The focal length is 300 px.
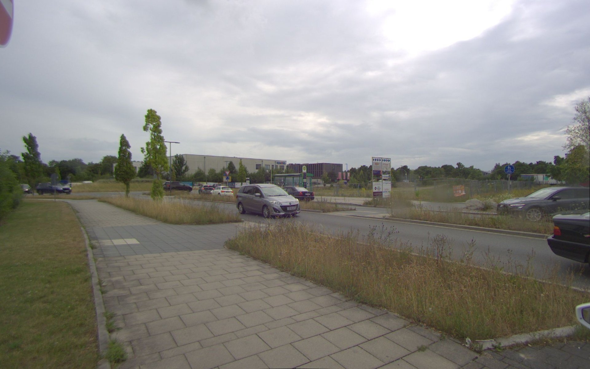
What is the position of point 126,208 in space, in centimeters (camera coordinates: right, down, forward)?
(-1066, 128, 1892)

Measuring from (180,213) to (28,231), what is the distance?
4826mm

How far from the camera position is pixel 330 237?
8081 mm

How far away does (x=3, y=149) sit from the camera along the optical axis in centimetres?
1077

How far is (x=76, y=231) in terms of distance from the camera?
8.90 metres

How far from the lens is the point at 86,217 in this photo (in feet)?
43.3

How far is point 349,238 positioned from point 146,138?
15.4 meters

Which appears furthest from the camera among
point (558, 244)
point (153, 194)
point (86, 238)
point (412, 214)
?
point (153, 194)

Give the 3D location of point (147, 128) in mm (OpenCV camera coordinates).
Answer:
(-9198, -3400, 18506)

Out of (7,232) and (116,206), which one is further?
(116,206)

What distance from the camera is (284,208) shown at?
49.2ft

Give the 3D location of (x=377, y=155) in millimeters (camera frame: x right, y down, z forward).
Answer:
(6070, -2298, 22807)

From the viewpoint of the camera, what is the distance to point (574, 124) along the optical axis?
19928mm

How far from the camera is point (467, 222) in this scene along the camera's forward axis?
34.4 feet

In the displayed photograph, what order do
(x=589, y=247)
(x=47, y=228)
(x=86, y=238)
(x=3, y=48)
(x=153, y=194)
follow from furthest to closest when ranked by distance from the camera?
(x=153, y=194) > (x=47, y=228) > (x=86, y=238) > (x=589, y=247) > (x=3, y=48)

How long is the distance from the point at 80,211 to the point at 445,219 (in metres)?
17.6

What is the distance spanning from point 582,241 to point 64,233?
1184 cm

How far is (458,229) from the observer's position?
9.66m

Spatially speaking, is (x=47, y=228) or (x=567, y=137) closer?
(x=47, y=228)

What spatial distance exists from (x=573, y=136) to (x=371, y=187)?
13705mm

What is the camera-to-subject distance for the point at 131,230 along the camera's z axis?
9.62 meters

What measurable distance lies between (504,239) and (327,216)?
6878 mm

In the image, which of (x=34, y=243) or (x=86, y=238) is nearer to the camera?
(x=34, y=243)
